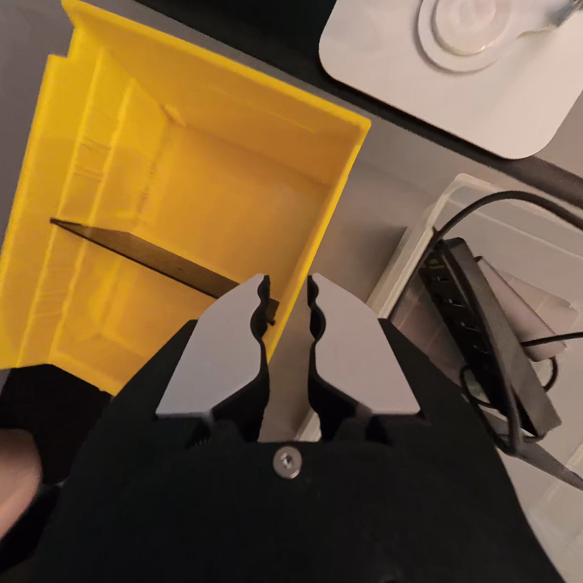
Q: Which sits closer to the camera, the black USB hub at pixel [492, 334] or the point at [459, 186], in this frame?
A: the point at [459, 186]
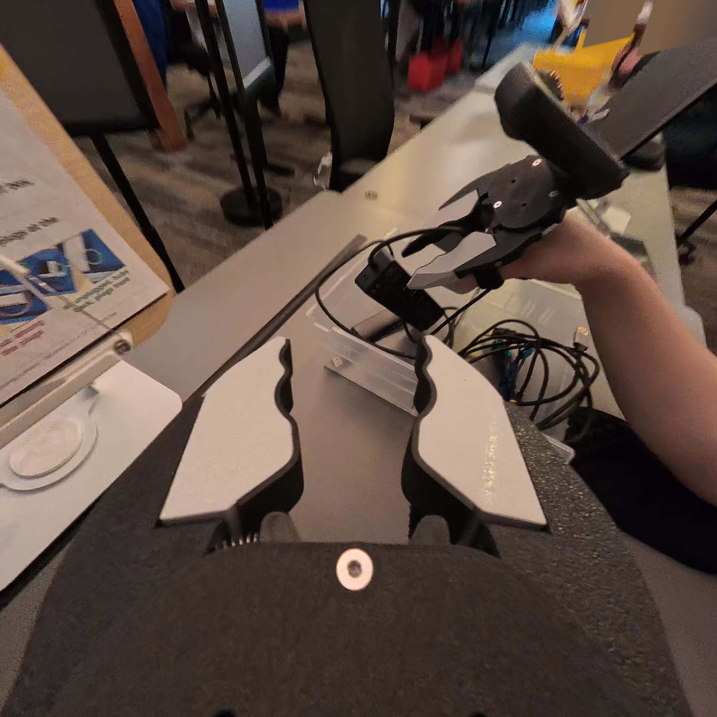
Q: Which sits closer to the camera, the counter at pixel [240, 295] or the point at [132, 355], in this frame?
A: the point at [132, 355]
